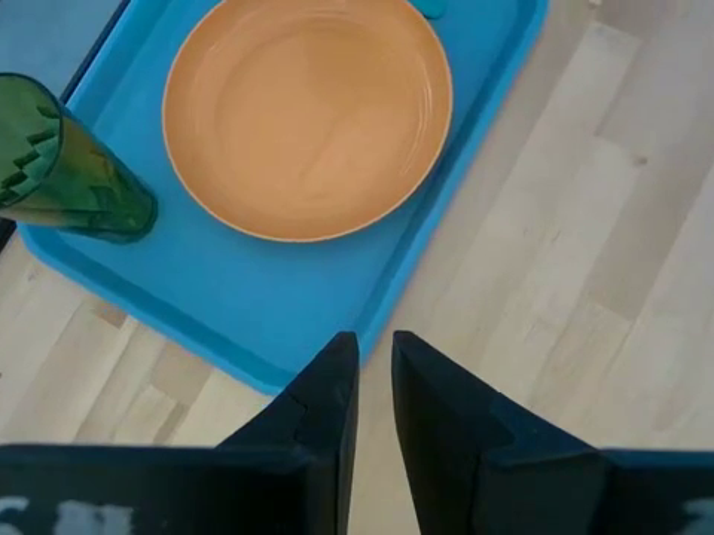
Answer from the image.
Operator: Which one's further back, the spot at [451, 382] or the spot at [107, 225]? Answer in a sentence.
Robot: I'd go with the spot at [107, 225].
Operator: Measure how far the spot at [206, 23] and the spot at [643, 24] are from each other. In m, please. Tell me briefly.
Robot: Straight line: 0.389 m.
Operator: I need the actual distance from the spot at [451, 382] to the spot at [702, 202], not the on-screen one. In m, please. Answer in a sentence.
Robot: It comes to 0.433 m.
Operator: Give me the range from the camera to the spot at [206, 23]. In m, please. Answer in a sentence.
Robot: It's about 0.422 m away.
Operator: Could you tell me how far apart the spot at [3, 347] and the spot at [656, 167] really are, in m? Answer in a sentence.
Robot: It comes to 0.598 m.
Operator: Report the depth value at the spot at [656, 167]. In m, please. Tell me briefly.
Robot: Looks like 0.419 m.
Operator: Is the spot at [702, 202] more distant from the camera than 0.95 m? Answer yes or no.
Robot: no
